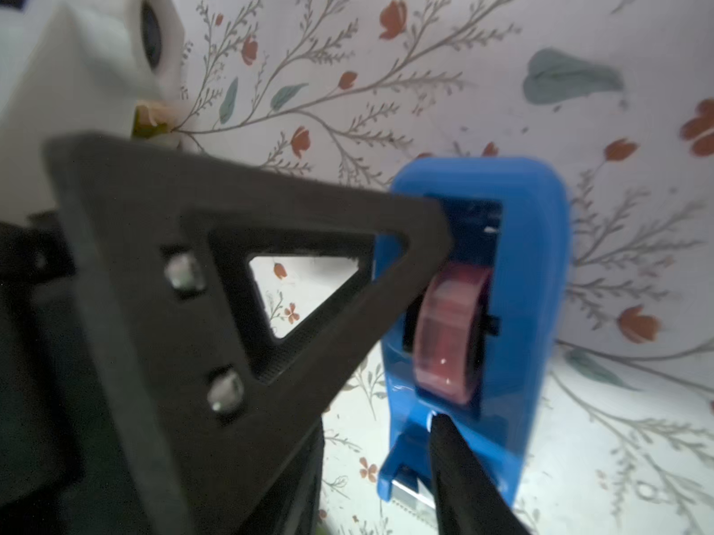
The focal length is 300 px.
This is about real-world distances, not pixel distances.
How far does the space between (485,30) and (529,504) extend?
181 millimetres

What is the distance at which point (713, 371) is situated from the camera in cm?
8.5

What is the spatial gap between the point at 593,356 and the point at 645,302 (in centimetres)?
2.4

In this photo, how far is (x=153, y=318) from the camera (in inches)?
1.94

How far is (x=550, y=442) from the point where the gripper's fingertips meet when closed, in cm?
7.3

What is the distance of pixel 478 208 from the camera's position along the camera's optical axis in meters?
0.08

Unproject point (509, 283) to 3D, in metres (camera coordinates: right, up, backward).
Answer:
(0.039, -0.004, -0.073)

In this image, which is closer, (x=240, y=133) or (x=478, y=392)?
(x=478, y=392)

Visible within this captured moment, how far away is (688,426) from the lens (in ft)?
0.29

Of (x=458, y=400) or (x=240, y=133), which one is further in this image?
(x=240, y=133)

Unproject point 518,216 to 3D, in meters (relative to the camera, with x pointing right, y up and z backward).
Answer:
(0.039, 0.012, -0.070)

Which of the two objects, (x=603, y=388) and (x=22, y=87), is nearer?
(x=22, y=87)

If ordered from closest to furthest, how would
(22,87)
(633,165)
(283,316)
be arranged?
(22,87), (633,165), (283,316)

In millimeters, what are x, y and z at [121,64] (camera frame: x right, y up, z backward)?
(-63, 51, -84)

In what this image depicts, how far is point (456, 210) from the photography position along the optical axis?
8.6 centimetres

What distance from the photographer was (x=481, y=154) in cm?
12.0

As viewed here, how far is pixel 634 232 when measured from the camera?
9.4 cm

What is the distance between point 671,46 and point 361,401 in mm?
181

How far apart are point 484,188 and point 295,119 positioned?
0.14 metres

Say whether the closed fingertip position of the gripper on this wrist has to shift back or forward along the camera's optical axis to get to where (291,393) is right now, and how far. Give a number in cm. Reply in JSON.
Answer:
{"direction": "back", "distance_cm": 3.3}

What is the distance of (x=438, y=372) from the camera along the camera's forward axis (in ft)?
0.26

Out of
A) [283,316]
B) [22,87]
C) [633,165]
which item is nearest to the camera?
[22,87]

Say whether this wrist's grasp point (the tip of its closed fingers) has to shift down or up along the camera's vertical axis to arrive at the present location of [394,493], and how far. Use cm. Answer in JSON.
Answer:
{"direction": "down", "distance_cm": 2.5}

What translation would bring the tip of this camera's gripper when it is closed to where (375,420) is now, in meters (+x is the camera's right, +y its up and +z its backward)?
(0.003, -0.027, -0.065)

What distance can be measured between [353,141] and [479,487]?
0.14 m

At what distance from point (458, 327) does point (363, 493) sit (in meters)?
0.14

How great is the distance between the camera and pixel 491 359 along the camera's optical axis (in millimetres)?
80
